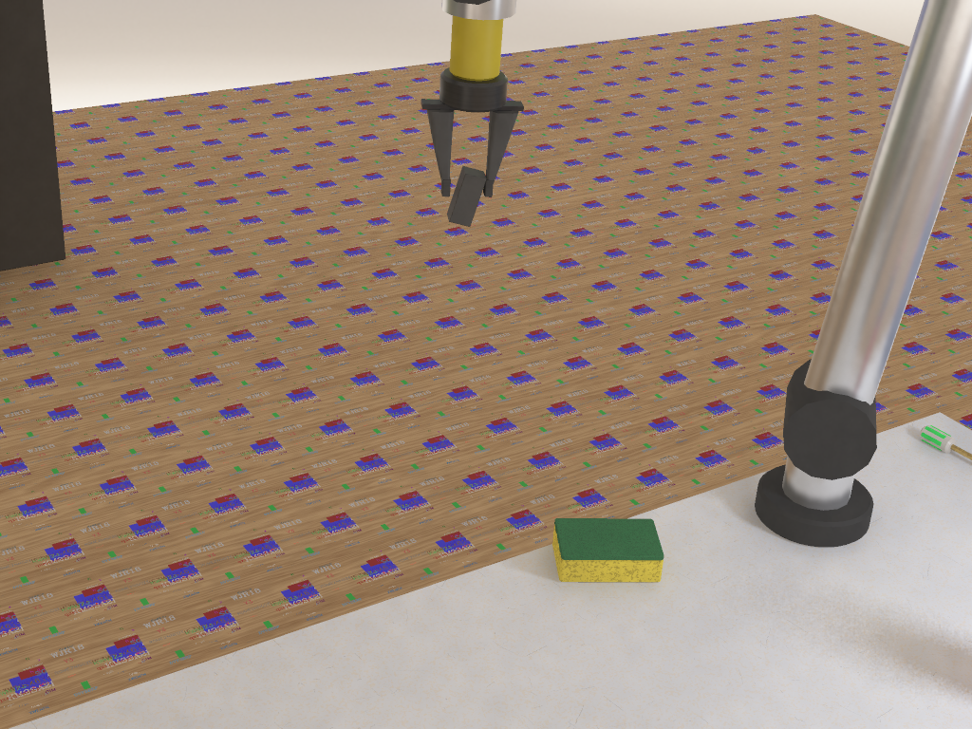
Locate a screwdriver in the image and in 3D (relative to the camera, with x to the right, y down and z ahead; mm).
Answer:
(941, 440), at (587, 98, 1852)

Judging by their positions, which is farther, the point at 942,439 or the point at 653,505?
the point at 653,505

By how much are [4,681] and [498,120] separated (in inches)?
64.75

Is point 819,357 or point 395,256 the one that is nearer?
point 819,357

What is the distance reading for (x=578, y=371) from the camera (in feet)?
12.61

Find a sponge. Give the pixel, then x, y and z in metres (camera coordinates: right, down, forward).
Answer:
(607,550), at (0.133, 0.202, 1.563)

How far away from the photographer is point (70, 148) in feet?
16.83

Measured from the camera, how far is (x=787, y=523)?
1.65 metres

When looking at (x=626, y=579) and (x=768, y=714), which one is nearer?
(x=768, y=714)

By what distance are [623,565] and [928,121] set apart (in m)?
0.56

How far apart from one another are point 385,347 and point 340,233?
2.605ft

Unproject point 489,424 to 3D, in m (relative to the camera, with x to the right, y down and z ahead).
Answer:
(0.008, 0.150, 3.570)

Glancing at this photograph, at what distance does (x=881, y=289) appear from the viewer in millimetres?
1523

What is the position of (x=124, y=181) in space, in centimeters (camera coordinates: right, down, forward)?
(-122.6, -62.0, 487.5)

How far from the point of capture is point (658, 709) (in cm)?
139.5

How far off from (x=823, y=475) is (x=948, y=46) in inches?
19.40

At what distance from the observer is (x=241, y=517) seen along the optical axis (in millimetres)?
3155

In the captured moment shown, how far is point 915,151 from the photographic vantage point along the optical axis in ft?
4.76

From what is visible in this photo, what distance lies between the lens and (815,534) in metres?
1.64
